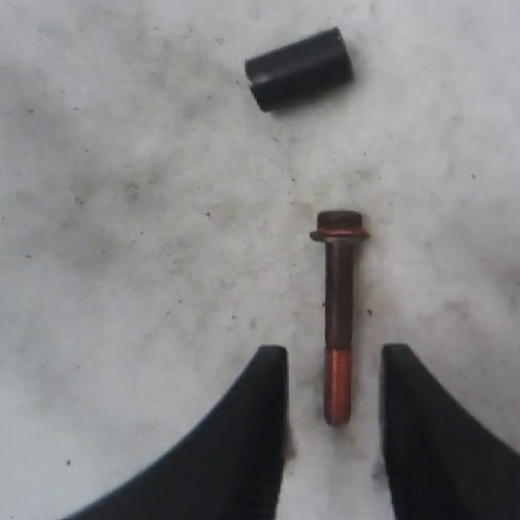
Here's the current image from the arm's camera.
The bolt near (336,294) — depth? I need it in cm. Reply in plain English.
The photo places the bolt near (336,294) at a depth of 17.9 cm.
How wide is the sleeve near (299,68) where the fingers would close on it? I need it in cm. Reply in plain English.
The sleeve near (299,68) is roughly 1.8 cm across.
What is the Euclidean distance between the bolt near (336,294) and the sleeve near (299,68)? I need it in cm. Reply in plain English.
The Euclidean distance from the bolt near (336,294) to the sleeve near (299,68) measures 7.5 cm.
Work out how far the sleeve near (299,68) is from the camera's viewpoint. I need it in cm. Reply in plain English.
From the viewpoint of this photo, the sleeve near (299,68) is 17.2 cm away.
